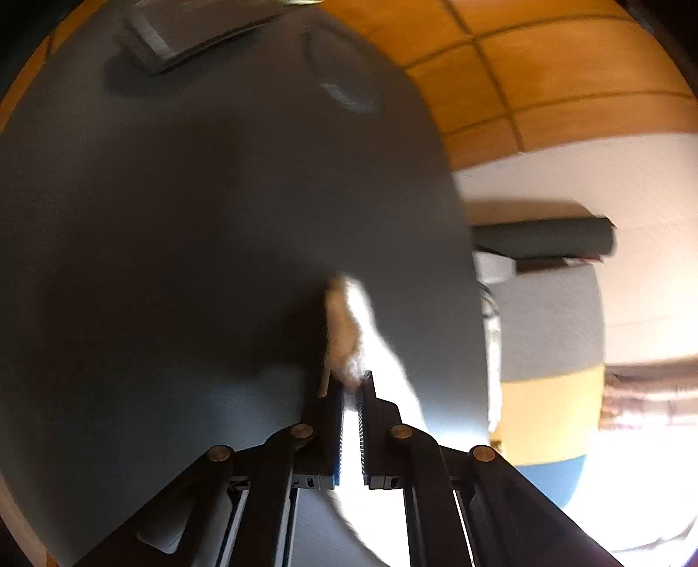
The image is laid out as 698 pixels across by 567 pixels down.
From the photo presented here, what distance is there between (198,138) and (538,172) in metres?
1.286

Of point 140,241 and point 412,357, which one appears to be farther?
point 412,357

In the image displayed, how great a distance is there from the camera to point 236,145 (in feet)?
0.382

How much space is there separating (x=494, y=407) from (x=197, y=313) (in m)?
0.864

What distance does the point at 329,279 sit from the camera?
0.520 ft

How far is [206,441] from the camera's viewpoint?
0.094 m

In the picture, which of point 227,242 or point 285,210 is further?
point 285,210

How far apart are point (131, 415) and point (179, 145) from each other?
0.400 ft

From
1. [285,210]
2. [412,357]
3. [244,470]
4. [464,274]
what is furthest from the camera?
[464,274]

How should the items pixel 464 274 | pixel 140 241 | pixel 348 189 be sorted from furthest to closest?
pixel 464 274 > pixel 348 189 > pixel 140 241

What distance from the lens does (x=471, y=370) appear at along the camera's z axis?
0.338 meters

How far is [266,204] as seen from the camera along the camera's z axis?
13.0cm

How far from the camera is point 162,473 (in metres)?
0.075

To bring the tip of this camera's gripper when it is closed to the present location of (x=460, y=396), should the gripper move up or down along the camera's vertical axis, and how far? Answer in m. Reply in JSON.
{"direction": "down", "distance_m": 0.079}

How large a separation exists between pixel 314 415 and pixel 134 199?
114mm

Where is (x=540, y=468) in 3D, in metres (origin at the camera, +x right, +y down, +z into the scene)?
(0.794, 0.675, 0.736)

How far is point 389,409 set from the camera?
9.5 centimetres

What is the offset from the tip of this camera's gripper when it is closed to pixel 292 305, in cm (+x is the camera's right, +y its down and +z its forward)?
(-2.9, -3.5, 0.8)

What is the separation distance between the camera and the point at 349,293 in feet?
0.547

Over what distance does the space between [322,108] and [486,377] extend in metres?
0.439

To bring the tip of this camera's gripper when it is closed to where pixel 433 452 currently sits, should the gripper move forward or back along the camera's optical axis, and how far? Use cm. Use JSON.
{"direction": "back", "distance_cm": 6.3}

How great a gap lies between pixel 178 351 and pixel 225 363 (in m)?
0.023

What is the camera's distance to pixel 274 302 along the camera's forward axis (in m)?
0.130

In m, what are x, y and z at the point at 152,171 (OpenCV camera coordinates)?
(-0.087, -0.059, 0.084)

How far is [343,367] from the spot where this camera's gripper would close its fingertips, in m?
0.015

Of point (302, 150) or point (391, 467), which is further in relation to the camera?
point (302, 150)

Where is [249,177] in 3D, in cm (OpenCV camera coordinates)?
(-5.2, -6.7, 12.2)
